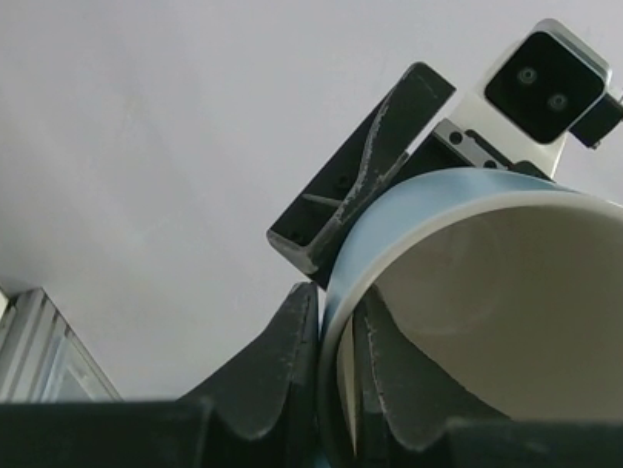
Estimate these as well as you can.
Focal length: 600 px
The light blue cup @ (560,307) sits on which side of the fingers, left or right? Right
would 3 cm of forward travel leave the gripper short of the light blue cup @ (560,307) Nope
